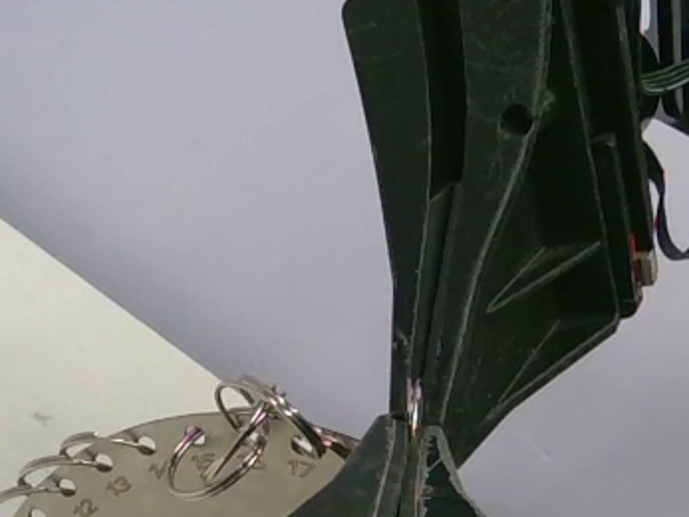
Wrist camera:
farther from lens, pixel column 199, row 205 or pixel column 668, row 110 ... Pixel column 199, row 205
pixel column 404, row 412 distance from viewpoint ... 6.4 inches
depth to pixel column 463, row 281 ... 6.9 inches
pixel column 626, row 512 distance to camera ... 26.7 inches
